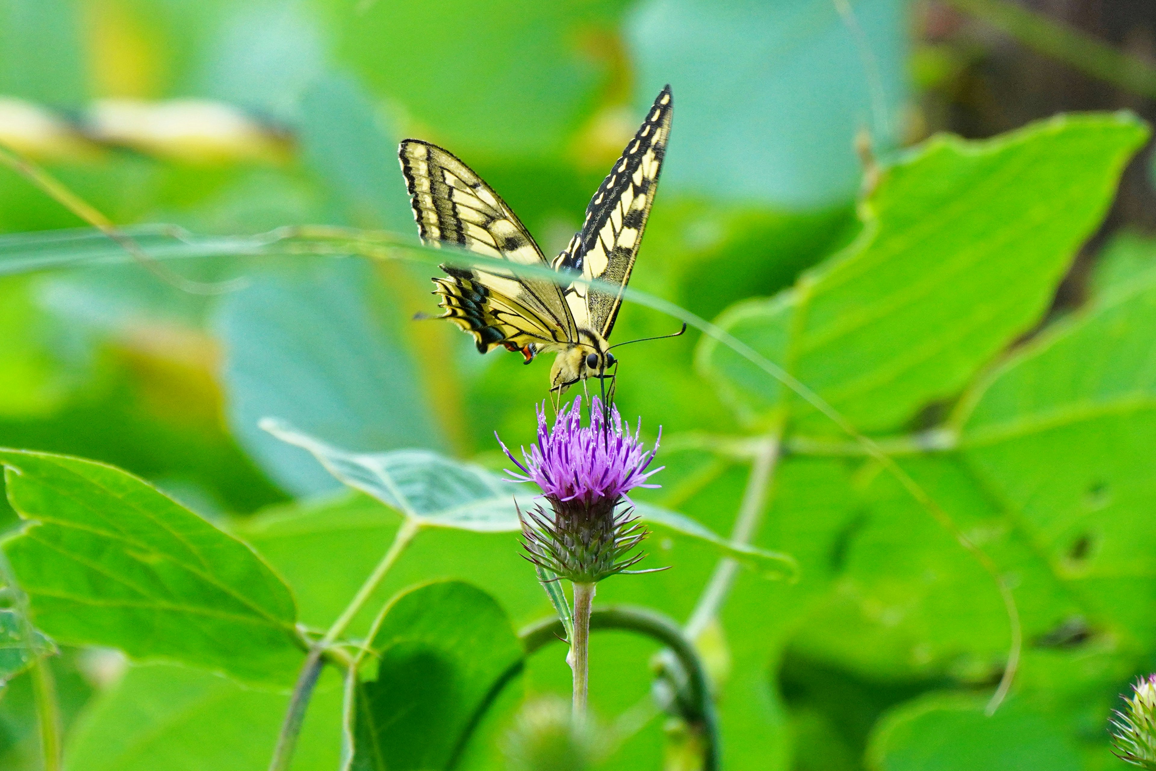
Input: I'd like to know which is nearer the camera: the blurred green leaf located at (932,274) or the butterfly.
[A] the butterfly [B] the blurred green leaf
Output: A
Input: Depth reading at the green leaf located at (479,497)?
[A] 9.7 centimeters [B] 36.8 centimeters [C] 23.6 centimeters [D] 15.1 centimeters
Output: C
Input: In this picture, how far from the camera is the surface at (992,512)?
[A] 22.4 centimeters [B] 14.7 centimeters [C] 34.1 centimeters [D] 9.7 centimeters
Output: C
Input: What's the as-the-crow-flies distance from the blurred green leaf located at (932,274) to the leaf stem located at (739,534)?
[A] 3.7 centimeters [B] 6.9 centimeters
Output: B
